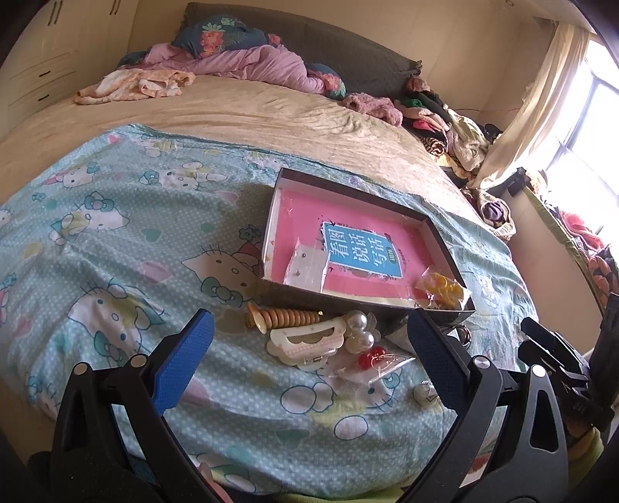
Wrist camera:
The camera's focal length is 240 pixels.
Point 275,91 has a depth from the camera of 103 centimeters.
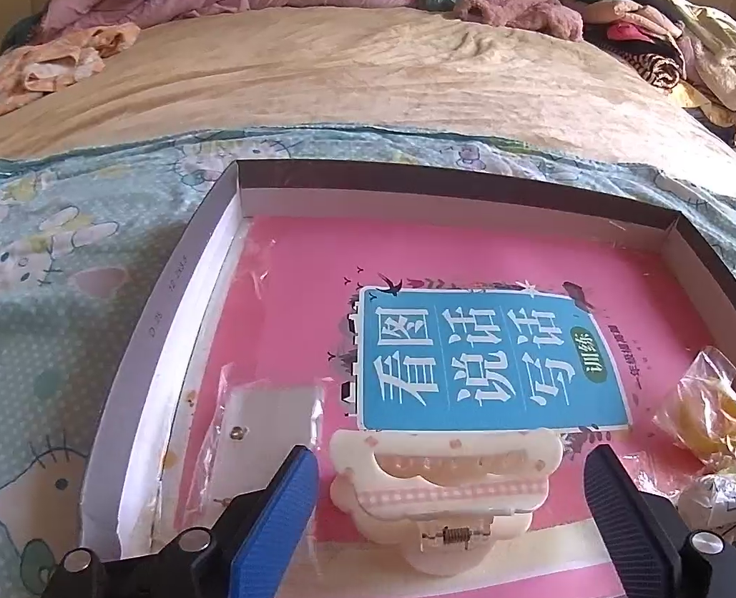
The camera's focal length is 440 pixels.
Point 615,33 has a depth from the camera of 119 centimeters.
